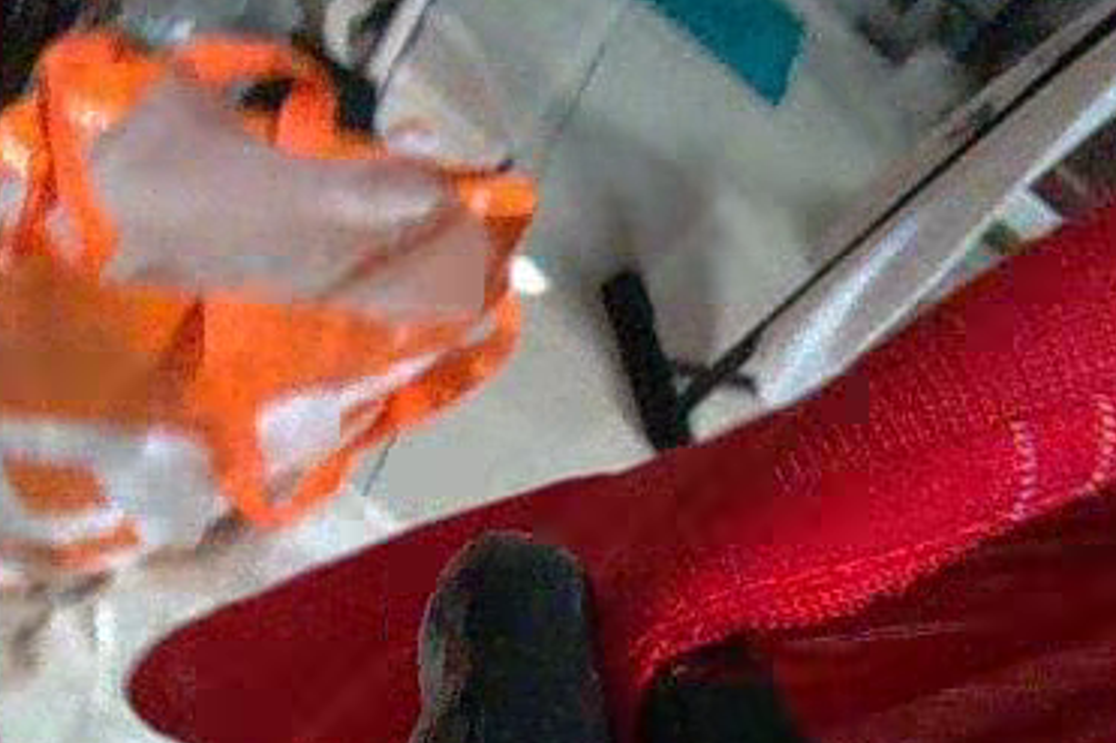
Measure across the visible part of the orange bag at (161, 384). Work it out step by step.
Physical size ≈ 35.4 cm
Edge pixels: (65, 566), (329, 73)
Size in pixels = √((329 - 65)² + (566 - 73)²) = 559 px
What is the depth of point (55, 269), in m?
0.592
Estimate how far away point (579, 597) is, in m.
0.080
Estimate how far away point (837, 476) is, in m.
0.086
